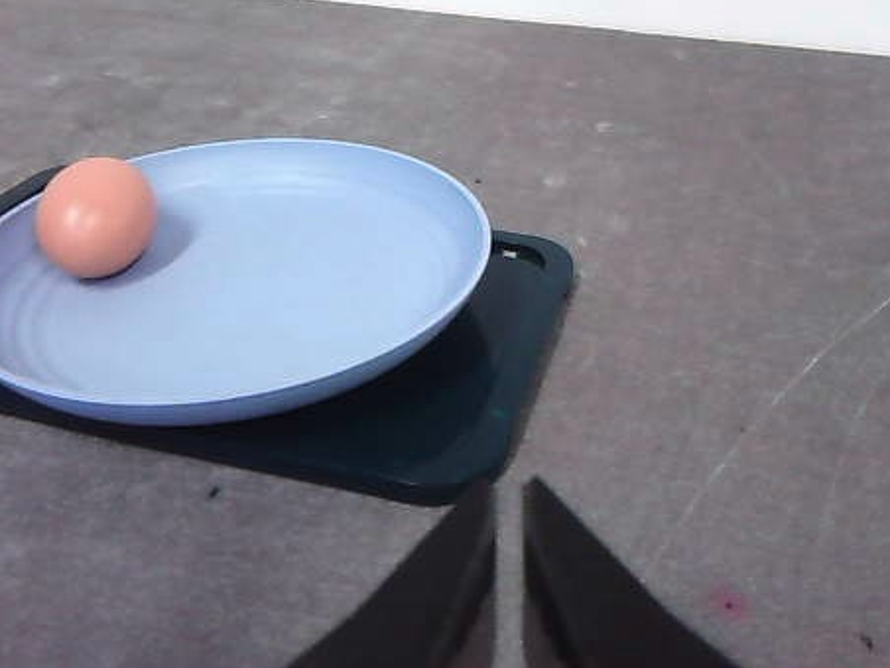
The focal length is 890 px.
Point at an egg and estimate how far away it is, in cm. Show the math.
Position in the image: (97, 209)
Endpoints: (96, 158), (96, 276)
Apparent size = 276 - 158 = 118 px
Physical size ≈ 4.9 cm
Distance = focal length · physical size / apparent size = 890 · 4.9 / 118 = 37.0 cm
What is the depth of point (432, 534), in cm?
10.4
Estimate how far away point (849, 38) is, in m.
0.67
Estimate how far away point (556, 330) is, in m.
0.36
